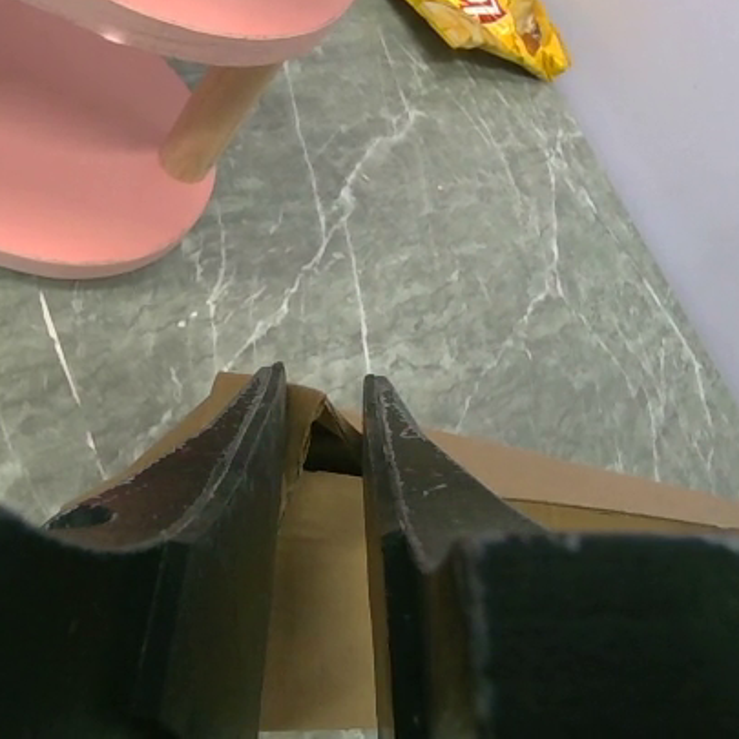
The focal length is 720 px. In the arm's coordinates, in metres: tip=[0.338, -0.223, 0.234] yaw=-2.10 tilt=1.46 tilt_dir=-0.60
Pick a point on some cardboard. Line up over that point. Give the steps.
Cardboard: at (322, 688)
Spot straight below the gripper: (303, 405)
Offset right in the picture ≈ 0.031 m
Offset up in the picture ≈ -0.051 m
Picture right, in the arm's axes = (cos(yaw), sin(yaw)) = (cos(-2.10), sin(-2.10)) = (-0.505, -0.863)
Picture up, in the arm's axes = (-sin(yaw), cos(yaw)) = (0.863, -0.505)
Move = offset right × picture right + offset up × picture up = 0.031 × (-0.505, -0.863) + (-0.051) × (0.863, -0.505) = (-0.060, -0.001) m
Goal = tip + move = (0.338, -0.223) + (-0.060, -0.001) = (0.278, -0.224) m
Distance to move = √((-0.060)² + (-0.001)²) = 0.060 m
Lined up to begin with (within 0.02 m)? 0.060 ≥ 0.02, so no
